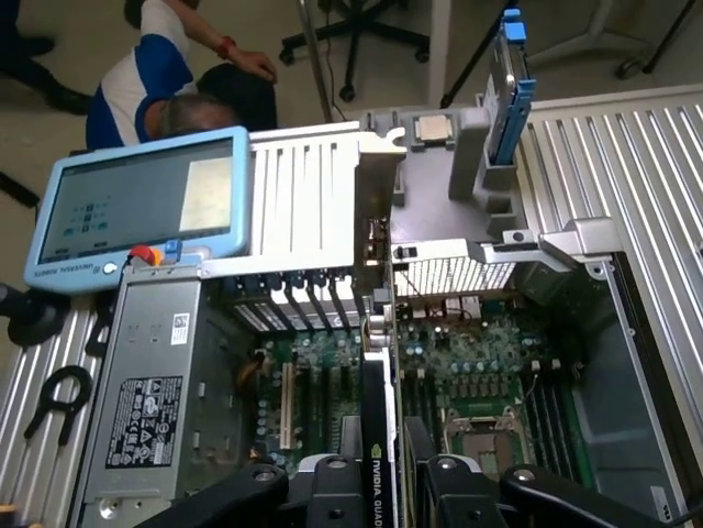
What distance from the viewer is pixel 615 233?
33.7 cm

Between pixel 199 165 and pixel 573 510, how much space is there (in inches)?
23.88

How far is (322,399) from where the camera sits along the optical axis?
456mm

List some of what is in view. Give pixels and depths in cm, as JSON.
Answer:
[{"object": "tablet", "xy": [143, 202], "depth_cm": 58.5}]

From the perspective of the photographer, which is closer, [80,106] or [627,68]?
[627,68]

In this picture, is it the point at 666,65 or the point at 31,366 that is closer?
the point at 31,366

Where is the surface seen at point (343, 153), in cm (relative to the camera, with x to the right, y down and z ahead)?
(-1.1, -16.7, 62.6)

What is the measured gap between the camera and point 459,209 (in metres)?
0.553

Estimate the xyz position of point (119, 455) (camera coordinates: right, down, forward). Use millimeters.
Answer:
(-169, 136, 312)

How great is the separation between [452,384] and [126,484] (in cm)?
30.3

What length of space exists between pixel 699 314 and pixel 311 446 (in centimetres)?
44.0

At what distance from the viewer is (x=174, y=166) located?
1.991ft

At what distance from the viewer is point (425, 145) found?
597 mm

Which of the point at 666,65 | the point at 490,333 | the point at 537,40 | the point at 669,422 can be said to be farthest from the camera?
the point at 537,40

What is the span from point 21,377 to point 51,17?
259.1 centimetres

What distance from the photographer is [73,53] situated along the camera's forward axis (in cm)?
212.0

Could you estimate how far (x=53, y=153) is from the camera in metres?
1.872

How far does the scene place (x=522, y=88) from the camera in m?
0.429
